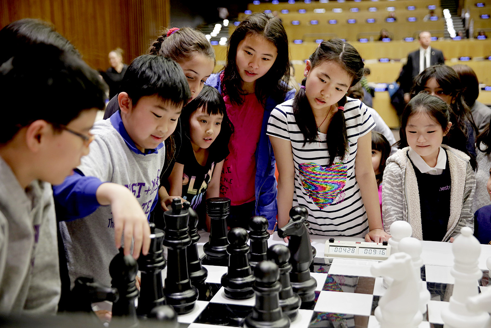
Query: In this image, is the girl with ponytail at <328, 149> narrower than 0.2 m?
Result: No.
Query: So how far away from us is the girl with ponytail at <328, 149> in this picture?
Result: 2.36 m.
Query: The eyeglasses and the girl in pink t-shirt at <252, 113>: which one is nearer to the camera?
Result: The eyeglasses.
